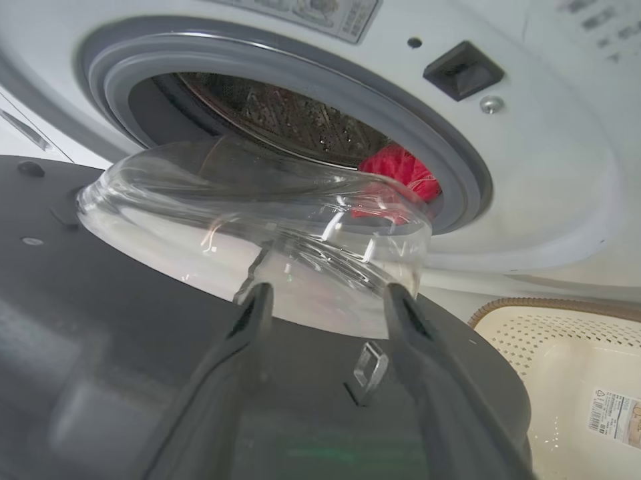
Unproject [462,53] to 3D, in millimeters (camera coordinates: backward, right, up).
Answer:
(-106, 46, 61)

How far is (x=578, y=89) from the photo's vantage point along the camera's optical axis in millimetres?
101

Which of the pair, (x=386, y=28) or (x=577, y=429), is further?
(x=577, y=429)

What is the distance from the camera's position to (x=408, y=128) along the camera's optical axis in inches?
6.01

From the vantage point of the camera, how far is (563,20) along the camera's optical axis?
81mm

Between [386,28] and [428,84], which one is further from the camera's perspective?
[428,84]

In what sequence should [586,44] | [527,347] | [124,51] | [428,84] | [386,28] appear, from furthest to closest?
[527,347], [124,51], [428,84], [386,28], [586,44]

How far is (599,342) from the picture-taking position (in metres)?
0.397

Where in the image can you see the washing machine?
(559, 167)

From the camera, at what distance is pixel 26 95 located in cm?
22.9

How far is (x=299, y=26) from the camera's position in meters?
0.117

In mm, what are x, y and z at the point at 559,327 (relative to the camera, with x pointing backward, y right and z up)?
(-394, 291, -106)

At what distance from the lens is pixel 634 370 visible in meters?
0.390

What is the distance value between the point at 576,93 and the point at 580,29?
29 millimetres

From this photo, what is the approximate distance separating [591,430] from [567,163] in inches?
18.30

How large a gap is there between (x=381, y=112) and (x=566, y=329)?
0.403m

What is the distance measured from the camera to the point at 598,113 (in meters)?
0.109

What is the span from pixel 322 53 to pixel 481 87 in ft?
0.201
